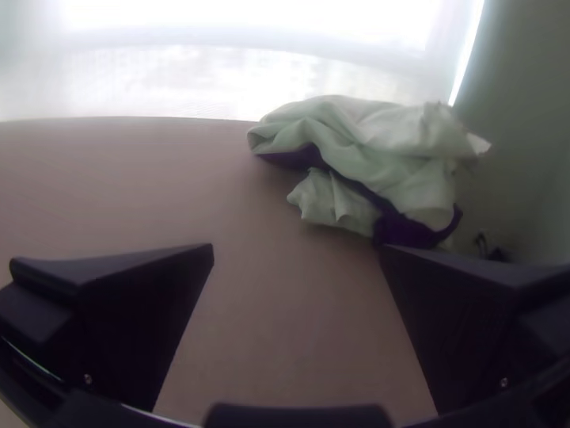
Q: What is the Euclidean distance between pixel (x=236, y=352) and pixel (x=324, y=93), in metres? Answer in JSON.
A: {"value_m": 0.628}
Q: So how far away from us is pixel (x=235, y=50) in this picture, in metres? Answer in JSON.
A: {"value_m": 0.558}
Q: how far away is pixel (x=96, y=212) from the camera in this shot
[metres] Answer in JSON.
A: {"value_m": 0.278}
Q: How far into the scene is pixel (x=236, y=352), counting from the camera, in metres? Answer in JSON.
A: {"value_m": 0.194}
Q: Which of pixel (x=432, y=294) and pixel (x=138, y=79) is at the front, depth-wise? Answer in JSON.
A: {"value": "pixel (x=432, y=294)"}
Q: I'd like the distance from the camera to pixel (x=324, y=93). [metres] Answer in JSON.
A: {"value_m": 0.642}
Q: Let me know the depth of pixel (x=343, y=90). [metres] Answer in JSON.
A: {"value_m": 0.637}
